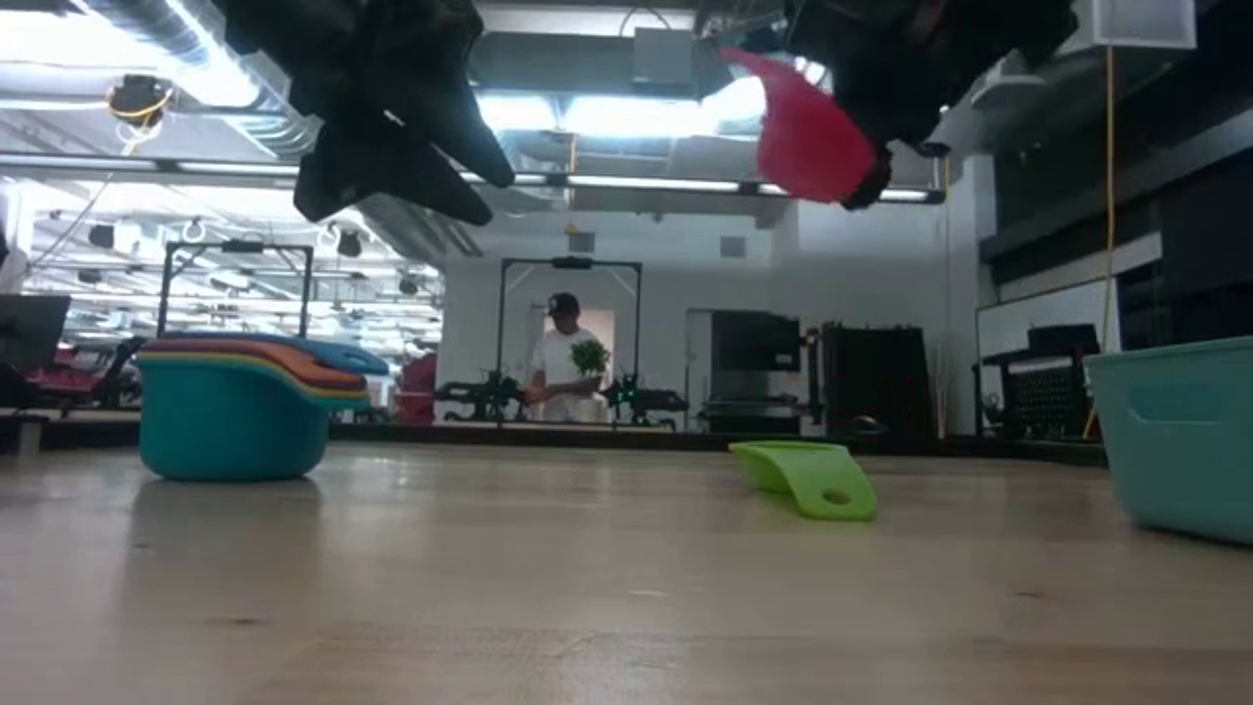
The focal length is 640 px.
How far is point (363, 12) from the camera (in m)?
0.273
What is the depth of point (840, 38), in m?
0.390
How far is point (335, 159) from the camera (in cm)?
32.8
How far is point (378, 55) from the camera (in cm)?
26.5
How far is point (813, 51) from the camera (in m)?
0.408
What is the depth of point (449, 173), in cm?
33.1
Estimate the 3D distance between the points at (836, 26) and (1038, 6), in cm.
12.1
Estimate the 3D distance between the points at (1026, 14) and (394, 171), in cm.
37.6
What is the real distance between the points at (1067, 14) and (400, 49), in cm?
38.9
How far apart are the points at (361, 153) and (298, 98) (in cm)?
3.6
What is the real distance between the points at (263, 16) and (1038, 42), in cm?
44.4
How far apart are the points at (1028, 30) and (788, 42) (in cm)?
14.4
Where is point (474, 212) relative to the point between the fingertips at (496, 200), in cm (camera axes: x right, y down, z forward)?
-1.2, 0.4, 0.6
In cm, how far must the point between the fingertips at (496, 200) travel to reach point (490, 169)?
2.1
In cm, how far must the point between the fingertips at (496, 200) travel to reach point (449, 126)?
4.2
